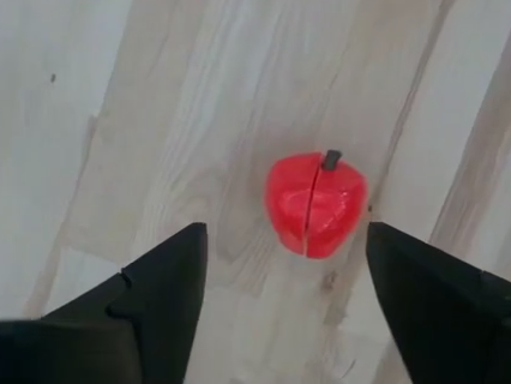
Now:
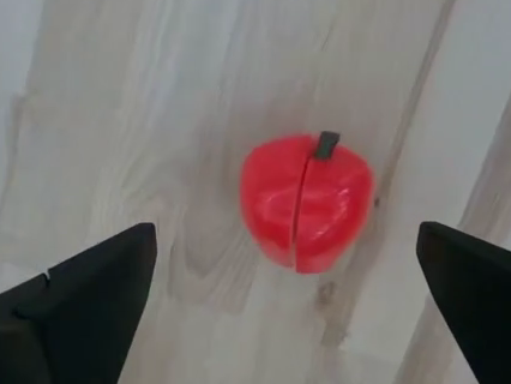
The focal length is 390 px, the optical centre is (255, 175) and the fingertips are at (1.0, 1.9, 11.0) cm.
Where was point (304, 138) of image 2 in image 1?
[315, 154]
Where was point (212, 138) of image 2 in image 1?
[243, 153]
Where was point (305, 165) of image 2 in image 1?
[315, 174]
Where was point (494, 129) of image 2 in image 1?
[461, 152]
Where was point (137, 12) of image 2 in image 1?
[189, 54]
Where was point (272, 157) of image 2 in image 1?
[291, 167]
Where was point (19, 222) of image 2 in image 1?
[85, 217]
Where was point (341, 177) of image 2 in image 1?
[342, 184]
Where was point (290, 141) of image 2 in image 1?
[305, 155]
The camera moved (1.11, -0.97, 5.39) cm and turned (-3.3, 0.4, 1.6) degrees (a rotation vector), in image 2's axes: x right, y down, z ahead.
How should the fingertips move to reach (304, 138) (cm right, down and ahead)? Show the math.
Same point in image 1: (315, 154)
Lens distortion: small
Corrected for the turn = (315, 154) rotated by (3.3, -0.4, -1.6) degrees = (312, 130)
Disparity in x = 312 - 304 = 8 px, too small to triangulate
Estimated depth: about 16.4 cm
Right of the camera = (x - centre x) * depth / focal length = (304 - 255) * 16.4 / 390 = 2.1 cm
Down from the camera = (y - centre y) * depth / focal length = (138 - 175) * 16.4 / 390 = -1.6 cm
From the fingertips = (right, down, depth) - fingertips = (2.1, -1.6, 16.4) - (1.0, 1.9, 11.0) = (1.1, -3.5, 5.4) cm
Between the fingers? no
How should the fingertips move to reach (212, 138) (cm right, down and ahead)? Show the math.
Same point in image 1: (243, 153)
Lens distortion: small
Corrected for the turn = (243, 153) rotated by (3.3, -0.4, -1.6) degrees = (239, 131)
Disparity in x = 239 - 212 = 27 px
Pixels from centre = 239 - 255 = -16 px
Depth = (focal length * move right - pixels from centre * move ahead) / disparity = (390 * 1.11 - (-16) * 5.39) / 27 = (432.9 - (-86.24)) / 27 = 519.14 / 27 = 19.2 cm
Right of the camera = (x - centre x) * depth / focal length = (212 - 255) * 19.2 / 390 = -2.1 cm
Down from the camera = (y - centre y) * depth / focal length = (138 - 175) * 19.2 / 390 = -1.8 cm
From the fingertips = (right, down, depth) - fingertips = (-2.1, -1.8, 19.2) - (1.0, 1.9, 11.0) = (-3.1, -3.7, 8.2) cm
Between the fingers? no
